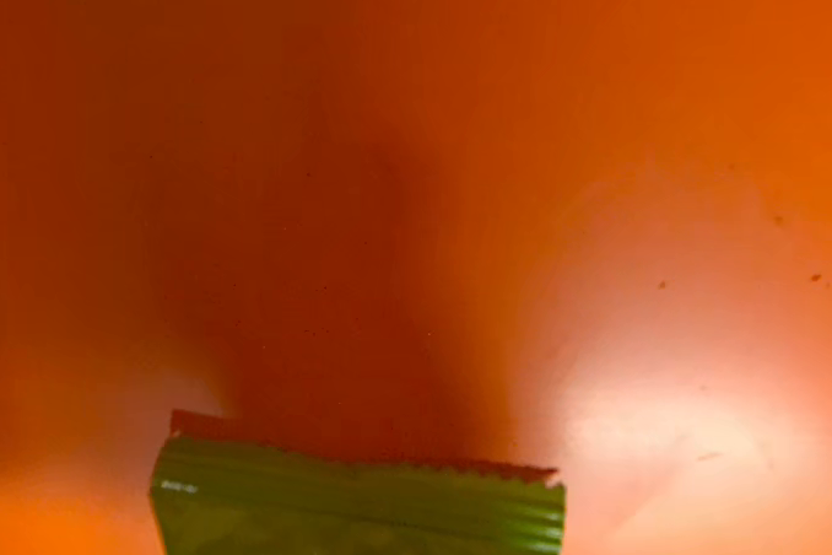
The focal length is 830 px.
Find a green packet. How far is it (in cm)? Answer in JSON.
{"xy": [297, 543], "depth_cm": 10.4}
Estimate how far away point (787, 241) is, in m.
0.101
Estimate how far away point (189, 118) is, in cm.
9.7
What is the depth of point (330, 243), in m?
0.102
